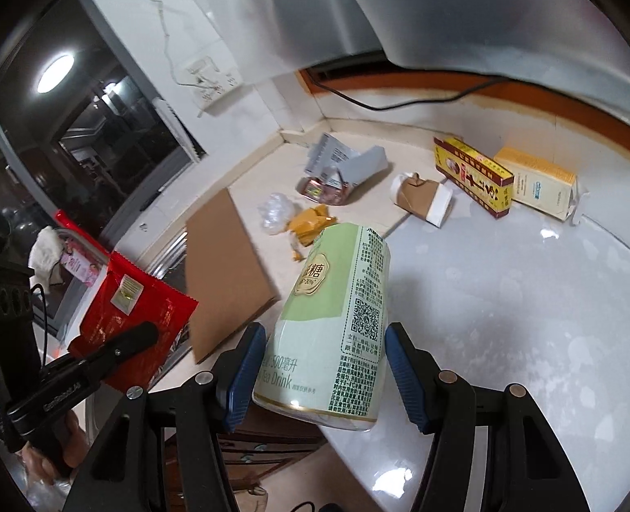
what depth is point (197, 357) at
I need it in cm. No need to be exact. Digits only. 30
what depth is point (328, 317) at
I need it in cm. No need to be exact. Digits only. 10
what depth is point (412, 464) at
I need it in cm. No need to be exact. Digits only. 13
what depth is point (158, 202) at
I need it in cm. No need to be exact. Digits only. 64
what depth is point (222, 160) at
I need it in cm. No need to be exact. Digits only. 67
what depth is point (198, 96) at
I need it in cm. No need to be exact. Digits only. 52
